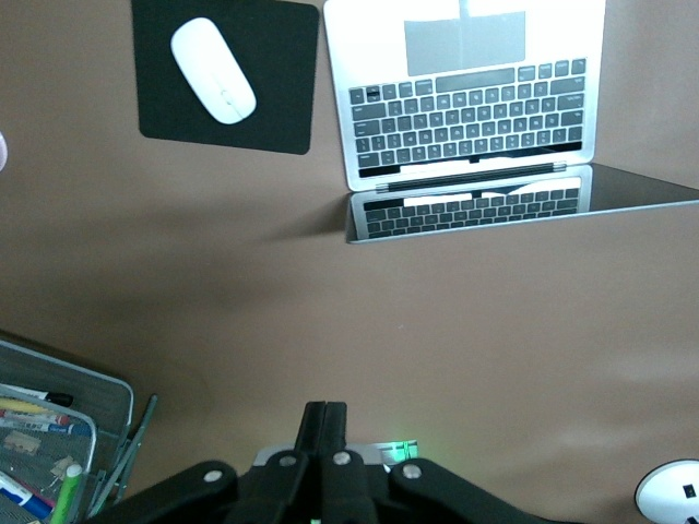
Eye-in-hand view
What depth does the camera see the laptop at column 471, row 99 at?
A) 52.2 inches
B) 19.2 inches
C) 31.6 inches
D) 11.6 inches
B
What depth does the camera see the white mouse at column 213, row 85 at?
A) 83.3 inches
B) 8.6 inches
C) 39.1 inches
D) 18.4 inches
D
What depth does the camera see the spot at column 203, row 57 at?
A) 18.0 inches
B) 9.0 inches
A
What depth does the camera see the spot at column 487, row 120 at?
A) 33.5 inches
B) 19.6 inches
B
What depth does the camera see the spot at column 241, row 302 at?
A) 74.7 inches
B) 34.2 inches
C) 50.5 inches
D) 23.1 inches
D
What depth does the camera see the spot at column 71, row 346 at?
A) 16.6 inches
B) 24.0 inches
B
